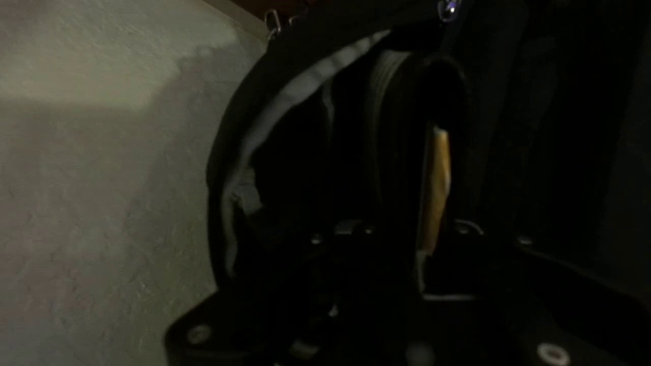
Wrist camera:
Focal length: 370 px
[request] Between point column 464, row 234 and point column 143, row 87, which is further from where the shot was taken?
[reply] point column 143, row 87
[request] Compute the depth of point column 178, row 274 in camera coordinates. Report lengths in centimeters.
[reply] 20.5
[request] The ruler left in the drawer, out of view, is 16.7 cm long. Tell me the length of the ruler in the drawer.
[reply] The ruler in the drawer is 16.7 cm long.
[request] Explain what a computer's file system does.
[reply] A file system organizes how data is stored, named and retrieved on a storage device.
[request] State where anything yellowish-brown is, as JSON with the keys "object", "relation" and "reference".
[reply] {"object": "yellowish-brown item", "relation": "in", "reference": "black bag"}
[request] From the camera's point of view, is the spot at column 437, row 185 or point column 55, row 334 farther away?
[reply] point column 55, row 334
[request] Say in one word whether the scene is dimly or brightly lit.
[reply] Dimly
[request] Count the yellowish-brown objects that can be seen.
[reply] There is one yellowish-brown object.
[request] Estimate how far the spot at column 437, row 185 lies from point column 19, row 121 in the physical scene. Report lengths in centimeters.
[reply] 22.8
